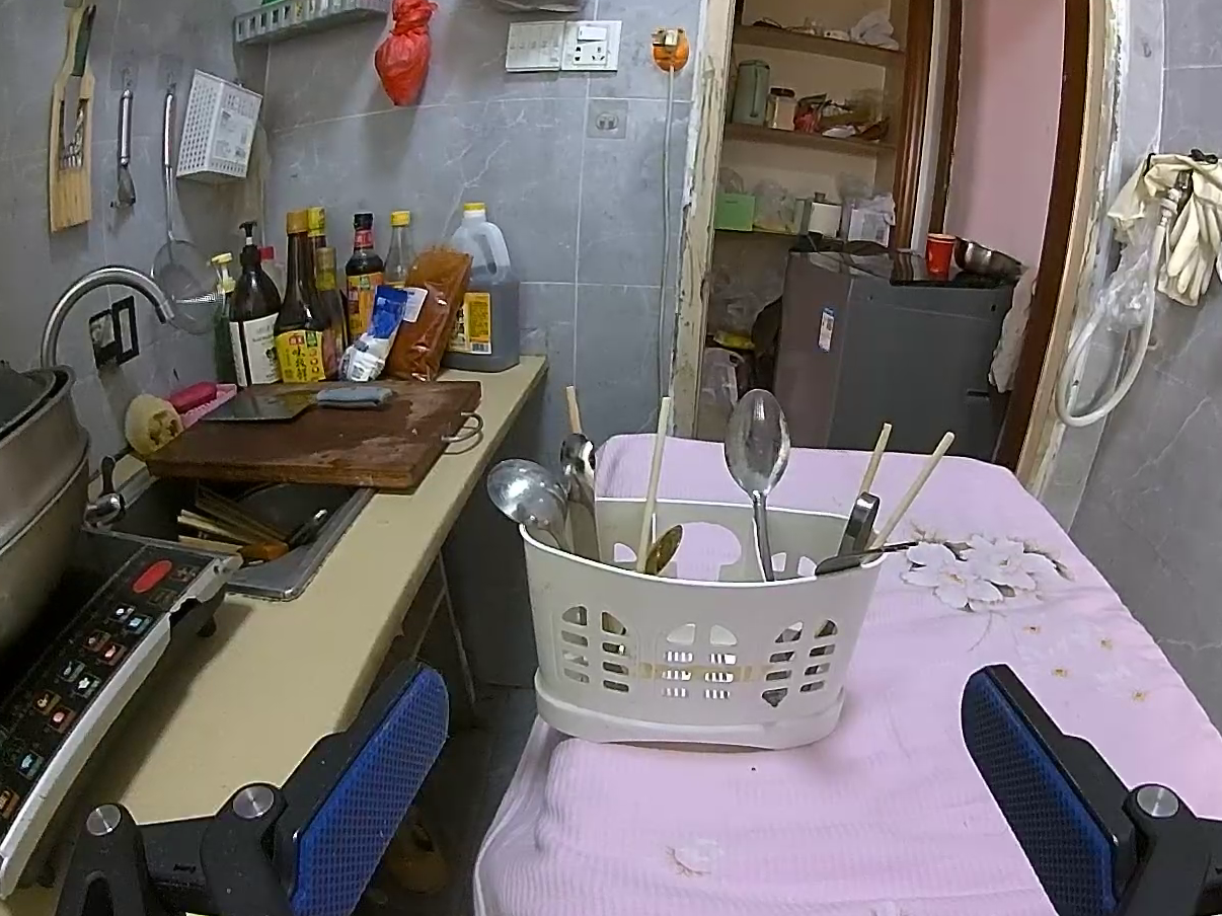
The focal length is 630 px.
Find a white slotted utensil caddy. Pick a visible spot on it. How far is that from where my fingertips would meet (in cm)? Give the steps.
Where the fingertips would meet: pixel (703, 653), depth ≈ 13.1 cm
White slotted utensil caddy: pixel (717, 655), depth ≈ 30.3 cm
Ahead = object depth − fingertip depth = 30.3 − 13.1 = 17.2 cm
Right of the fingertips ≈ 0.7 cm
Down from the fingertips ≈ 4.7 cm
Straight-line distance = √(ahead² + right² + down²) = √(17.2² + 0.7² + 4.7²) = 17.8 cm
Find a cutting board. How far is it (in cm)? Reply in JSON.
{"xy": [386, 449], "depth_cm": 56.2}
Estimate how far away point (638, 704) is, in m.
0.322
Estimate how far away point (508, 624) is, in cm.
118.9
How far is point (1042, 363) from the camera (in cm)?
107.8
